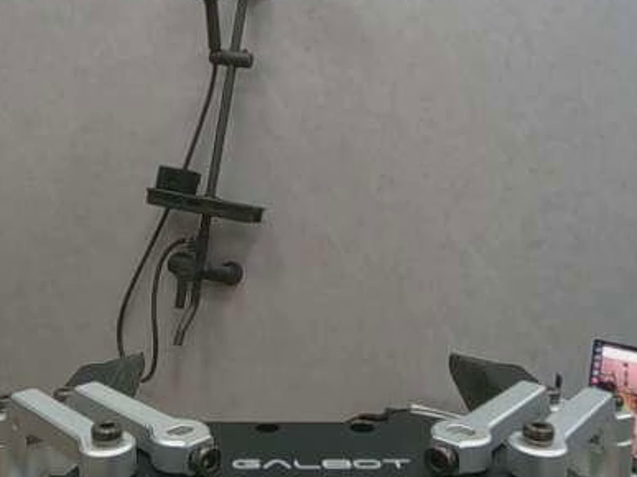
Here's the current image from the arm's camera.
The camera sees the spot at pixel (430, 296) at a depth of 155.1cm.
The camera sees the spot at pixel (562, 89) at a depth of 146.7cm.
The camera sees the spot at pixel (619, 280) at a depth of 146.2cm.
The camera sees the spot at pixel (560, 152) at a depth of 147.4cm.
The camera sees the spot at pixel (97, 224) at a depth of 173.1cm.
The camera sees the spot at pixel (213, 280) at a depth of 162.3cm.
